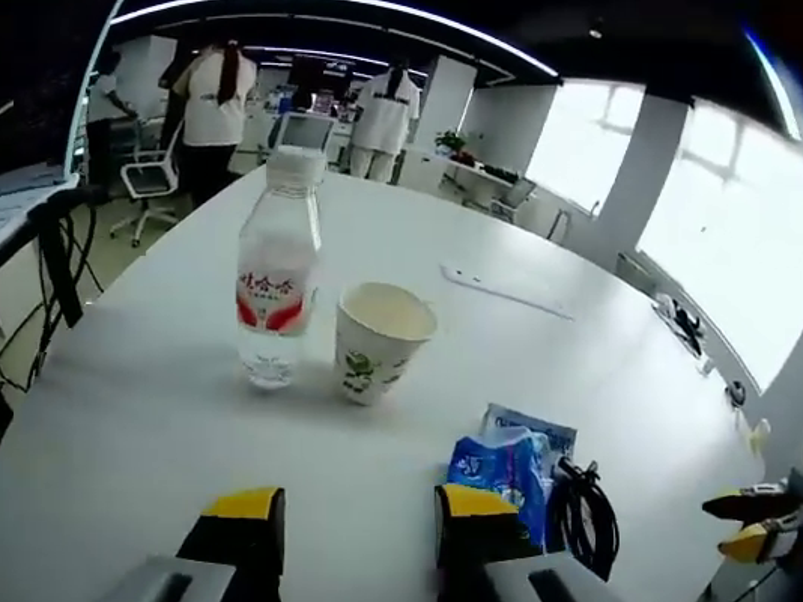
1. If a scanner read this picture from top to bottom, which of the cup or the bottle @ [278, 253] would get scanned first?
the bottle
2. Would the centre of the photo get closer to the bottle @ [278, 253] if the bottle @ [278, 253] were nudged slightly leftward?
no
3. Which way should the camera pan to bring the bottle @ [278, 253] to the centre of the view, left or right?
left
